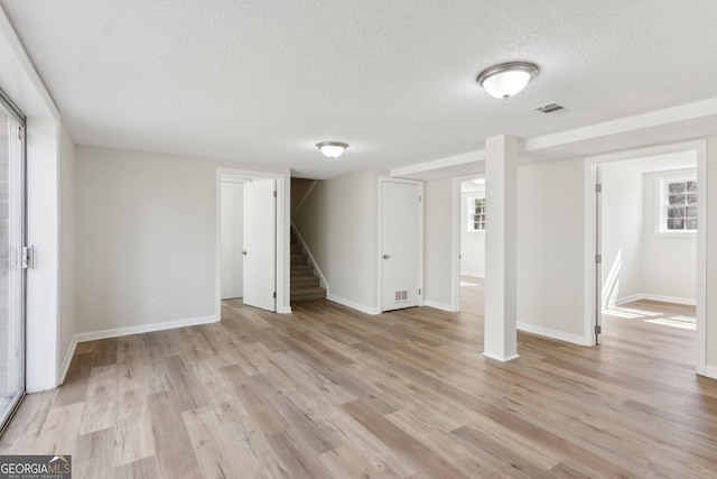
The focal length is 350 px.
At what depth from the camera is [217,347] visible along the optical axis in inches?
151

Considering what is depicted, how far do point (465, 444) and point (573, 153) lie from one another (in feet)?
10.5

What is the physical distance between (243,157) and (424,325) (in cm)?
329

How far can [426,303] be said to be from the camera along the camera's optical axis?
5953 millimetres

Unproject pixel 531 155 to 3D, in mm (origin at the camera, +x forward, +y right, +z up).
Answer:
(3869, 1900, 922)

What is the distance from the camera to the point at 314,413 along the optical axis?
96.0 inches

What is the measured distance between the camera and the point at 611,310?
5.71 meters

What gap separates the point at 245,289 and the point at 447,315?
336 centimetres

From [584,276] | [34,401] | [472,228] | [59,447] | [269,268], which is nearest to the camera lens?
[59,447]

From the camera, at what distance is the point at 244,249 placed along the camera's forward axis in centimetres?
603

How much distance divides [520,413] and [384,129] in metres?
2.59

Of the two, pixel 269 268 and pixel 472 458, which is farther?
pixel 269 268

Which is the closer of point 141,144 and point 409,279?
point 141,144

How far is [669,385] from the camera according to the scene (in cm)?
289

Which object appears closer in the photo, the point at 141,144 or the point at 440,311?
the point at 141,144

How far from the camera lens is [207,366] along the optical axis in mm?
3293

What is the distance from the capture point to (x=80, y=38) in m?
1.80

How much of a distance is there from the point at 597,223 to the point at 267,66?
3820 mm

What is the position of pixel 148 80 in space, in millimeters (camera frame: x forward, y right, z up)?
(2283, -1360, 1030)

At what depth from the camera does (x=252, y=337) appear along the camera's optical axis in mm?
4207

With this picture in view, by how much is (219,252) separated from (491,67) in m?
4.07

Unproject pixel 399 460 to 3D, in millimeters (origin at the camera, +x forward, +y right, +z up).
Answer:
(1935, 224, -1211)

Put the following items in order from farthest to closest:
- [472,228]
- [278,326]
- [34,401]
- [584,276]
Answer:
[472,228] → [278,326] → [584,276] → [34,401]
